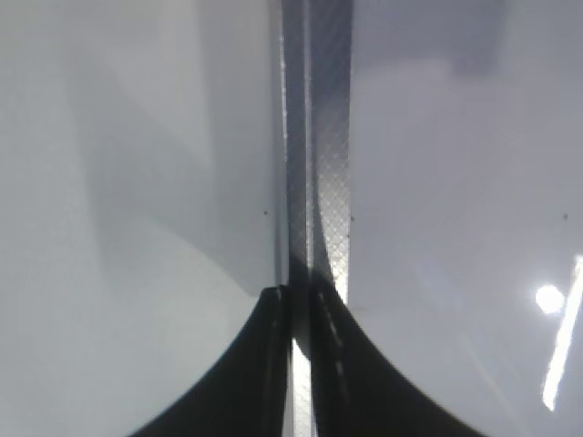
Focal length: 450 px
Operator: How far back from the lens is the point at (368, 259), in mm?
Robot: Approximately 111 mm
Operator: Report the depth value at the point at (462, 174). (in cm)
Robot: Approximately 10.5 cm
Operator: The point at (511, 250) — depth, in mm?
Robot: Approximately 115 mm
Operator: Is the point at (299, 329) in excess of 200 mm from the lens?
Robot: No
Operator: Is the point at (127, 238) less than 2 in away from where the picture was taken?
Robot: No
